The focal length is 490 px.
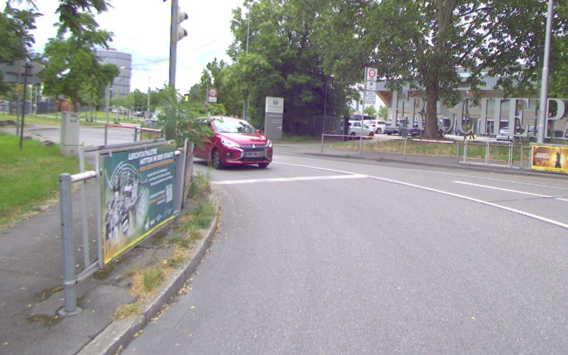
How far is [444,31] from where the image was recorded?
24778 millimetres

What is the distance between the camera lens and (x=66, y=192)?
363cm

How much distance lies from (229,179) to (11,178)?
15.2 feet

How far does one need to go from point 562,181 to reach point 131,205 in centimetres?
1245

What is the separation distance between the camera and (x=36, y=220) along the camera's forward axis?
20.3 ft

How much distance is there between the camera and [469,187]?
34.7 ft

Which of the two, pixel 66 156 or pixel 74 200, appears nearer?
pixel 74 200

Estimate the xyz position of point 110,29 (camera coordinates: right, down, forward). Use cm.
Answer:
(-2126, -1760, 6043)

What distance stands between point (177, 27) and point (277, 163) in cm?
800

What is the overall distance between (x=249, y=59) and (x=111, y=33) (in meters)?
33.2

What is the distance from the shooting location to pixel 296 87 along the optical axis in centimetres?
3690

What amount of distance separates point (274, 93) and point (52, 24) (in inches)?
1312

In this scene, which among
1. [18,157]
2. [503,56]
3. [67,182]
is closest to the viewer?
[67,182]

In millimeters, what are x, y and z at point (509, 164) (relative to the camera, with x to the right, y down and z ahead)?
(8480, -455, 17873)

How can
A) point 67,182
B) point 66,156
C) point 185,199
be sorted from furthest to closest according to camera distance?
point 66,156 > point 185,199 > point 67,182

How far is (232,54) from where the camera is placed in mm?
39818

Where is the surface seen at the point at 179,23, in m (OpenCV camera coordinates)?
(-1.72, -2.46, 8.06)

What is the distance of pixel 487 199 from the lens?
905 centimetres

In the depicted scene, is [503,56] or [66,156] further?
[503,56]

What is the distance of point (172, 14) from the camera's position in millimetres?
7727

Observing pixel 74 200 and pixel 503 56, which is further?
pixel 503 56

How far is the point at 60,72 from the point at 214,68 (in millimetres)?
20445

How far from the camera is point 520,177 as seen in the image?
14130 millimetres
